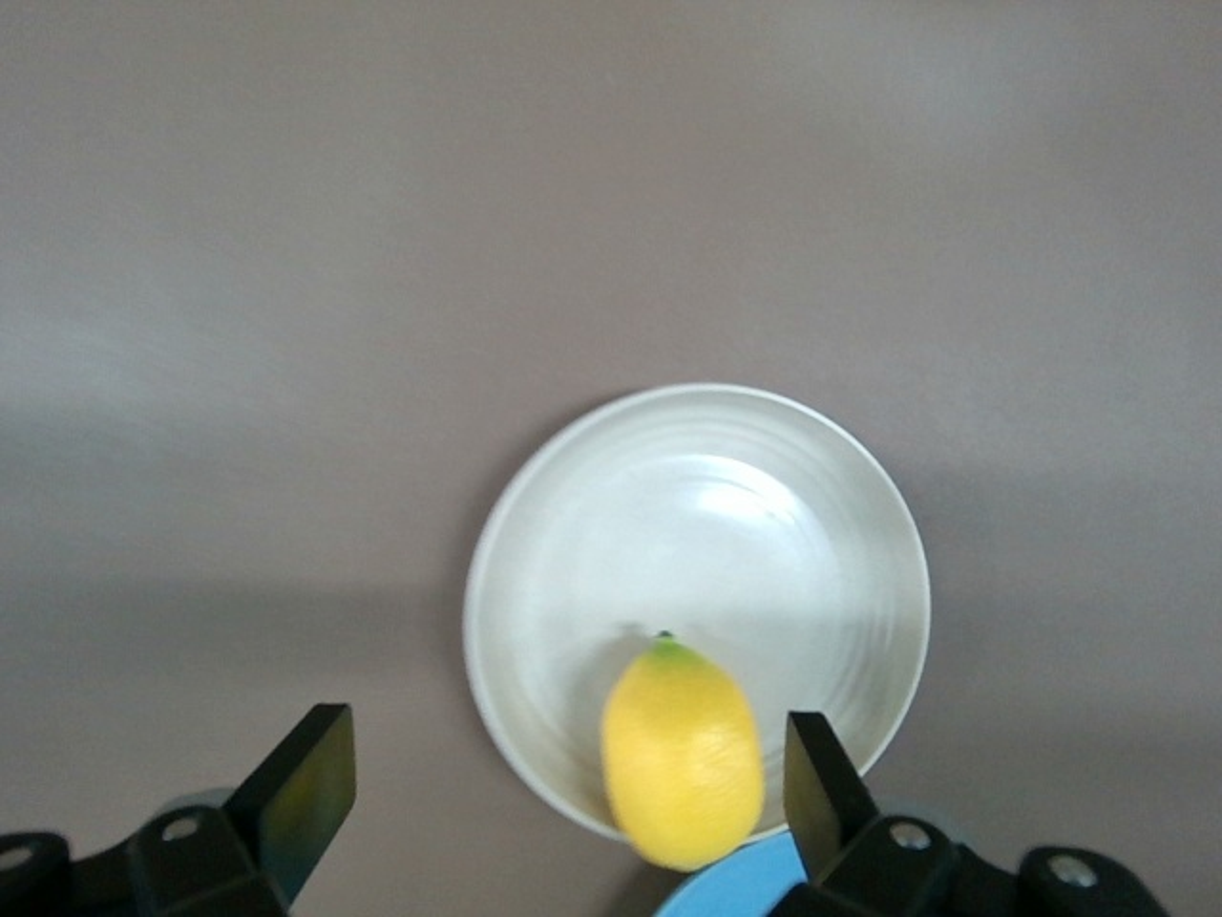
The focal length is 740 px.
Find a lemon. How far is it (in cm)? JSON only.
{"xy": [682, 757], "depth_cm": 27.5}
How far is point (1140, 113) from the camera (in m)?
0.347
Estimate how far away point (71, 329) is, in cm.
29.2
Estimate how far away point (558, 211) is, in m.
0.315
